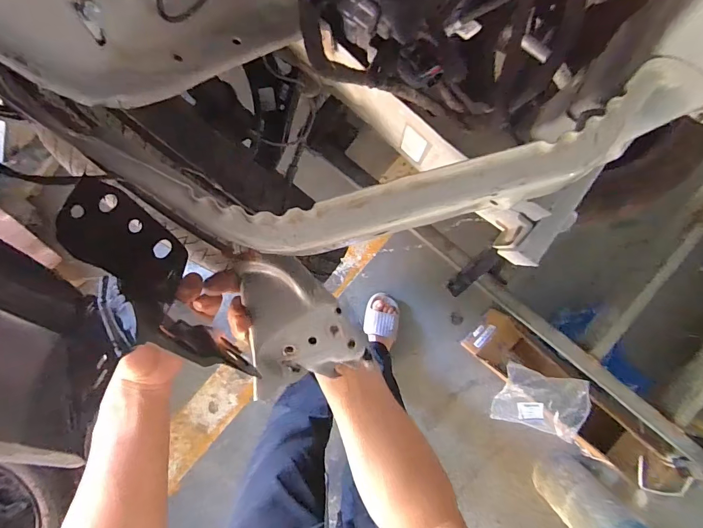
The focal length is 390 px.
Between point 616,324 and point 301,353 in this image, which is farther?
point 616,324

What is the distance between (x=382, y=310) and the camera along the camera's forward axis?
3.853 feet

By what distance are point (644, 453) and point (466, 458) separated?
59.4 cm

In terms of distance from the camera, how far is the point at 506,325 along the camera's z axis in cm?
111.5

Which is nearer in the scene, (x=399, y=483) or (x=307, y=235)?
(x=307, y=235)

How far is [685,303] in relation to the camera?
3.645 feet

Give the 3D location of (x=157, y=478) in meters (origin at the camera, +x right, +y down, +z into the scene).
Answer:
(-0.176, 0.195, 0.351)

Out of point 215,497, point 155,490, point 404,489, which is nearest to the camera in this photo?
point 155,490

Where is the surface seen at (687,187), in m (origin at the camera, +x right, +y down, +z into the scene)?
(0.970, -0.219, 1.115)

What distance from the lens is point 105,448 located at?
343 mm

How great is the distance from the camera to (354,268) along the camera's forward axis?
1.209 meters

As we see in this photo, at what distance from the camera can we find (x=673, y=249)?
38.39 inches

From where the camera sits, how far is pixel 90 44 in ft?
0.799

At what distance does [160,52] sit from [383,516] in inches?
17.97

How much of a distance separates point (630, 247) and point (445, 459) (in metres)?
0.829

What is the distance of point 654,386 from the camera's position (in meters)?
1.193

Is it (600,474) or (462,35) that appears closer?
(462,35)

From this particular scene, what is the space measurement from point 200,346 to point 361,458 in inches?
9.81

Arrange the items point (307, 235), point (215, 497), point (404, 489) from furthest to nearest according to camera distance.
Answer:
1. point (215, 497)
2. point (404, 489)
3. point (307, 235)

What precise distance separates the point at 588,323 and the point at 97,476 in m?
1.139

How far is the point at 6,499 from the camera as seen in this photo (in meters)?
1.241

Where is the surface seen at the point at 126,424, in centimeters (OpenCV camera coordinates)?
(-20.1, 14.3, 34.5)

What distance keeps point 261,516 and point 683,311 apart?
4.081 ft
